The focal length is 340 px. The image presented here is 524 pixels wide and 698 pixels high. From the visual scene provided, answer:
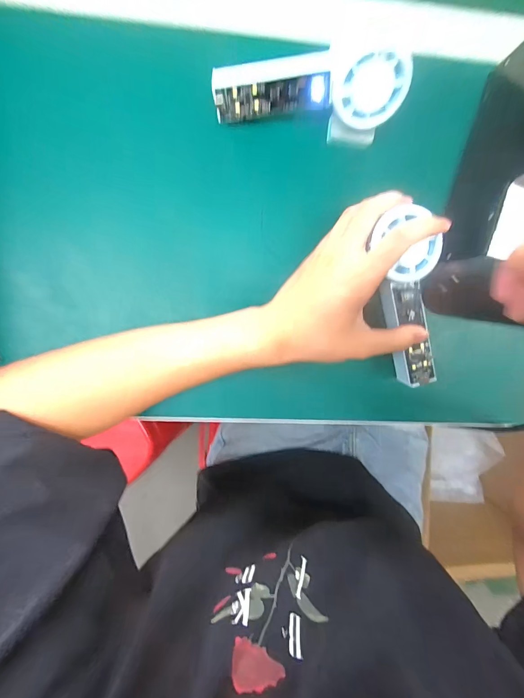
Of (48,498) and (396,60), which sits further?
(396,60)

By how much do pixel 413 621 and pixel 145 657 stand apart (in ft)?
0.66

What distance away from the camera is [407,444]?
0.53 meters

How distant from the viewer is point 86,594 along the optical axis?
0.19 metres

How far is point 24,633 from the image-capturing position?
0.15m

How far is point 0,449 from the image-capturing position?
215 mm

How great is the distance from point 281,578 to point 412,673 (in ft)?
0.32

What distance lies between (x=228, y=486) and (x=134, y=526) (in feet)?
2.67

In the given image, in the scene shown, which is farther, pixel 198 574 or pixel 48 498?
pixel 198 574

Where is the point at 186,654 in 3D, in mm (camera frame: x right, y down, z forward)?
(-43, 175, 193)

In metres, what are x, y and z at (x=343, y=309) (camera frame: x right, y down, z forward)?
(0.062, -0.030, 0.258)

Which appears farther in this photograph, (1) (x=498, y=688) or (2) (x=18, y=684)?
(1) (x=498, y=688)

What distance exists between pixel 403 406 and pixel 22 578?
1.050 feet

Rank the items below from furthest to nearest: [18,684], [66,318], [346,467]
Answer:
[346,467] > [66,318] > [18,684]

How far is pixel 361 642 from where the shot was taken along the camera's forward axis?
0.773ft

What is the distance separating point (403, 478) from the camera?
50.1 centimetres

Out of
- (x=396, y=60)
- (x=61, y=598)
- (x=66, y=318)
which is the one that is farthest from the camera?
(x=66, y=318)

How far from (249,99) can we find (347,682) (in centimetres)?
41.3

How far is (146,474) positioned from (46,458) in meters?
1.02

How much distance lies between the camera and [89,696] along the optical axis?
153 millimetres

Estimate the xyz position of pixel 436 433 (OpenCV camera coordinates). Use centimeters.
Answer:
(55.3, 26.8, 107.0)

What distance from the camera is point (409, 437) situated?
540 mm

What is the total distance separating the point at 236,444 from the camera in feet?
1.72
